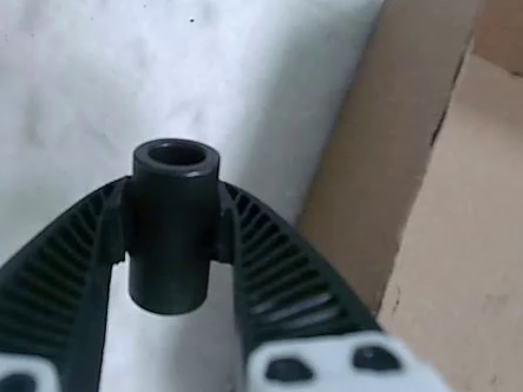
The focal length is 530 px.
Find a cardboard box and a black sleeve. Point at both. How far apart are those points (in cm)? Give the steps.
Cardboard box: pixel (365, 164), depth ≈ 15.8 cm
Black sleeve: pixel (174, 220), depth ≈ 11.9 cm
Gap across the image ≈ 5.6 cm
Depth gap = 15.8 - 11.9 = 3.9 cm
Distance = √(gap across the image² + depth gap²) = √(5.6² + 3.9²) = 6.8 cm
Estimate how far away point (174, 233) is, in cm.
12.0
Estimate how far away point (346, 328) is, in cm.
8.6
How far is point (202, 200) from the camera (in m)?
0.119
